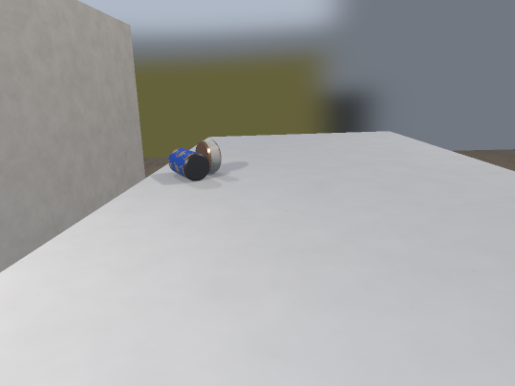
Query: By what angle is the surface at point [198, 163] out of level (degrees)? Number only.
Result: 90
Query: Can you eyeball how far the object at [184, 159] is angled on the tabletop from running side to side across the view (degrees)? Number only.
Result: 58
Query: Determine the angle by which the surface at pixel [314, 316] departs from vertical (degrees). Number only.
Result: 90
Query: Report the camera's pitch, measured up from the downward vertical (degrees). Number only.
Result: 74
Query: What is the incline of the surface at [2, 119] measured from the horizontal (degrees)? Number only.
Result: 90
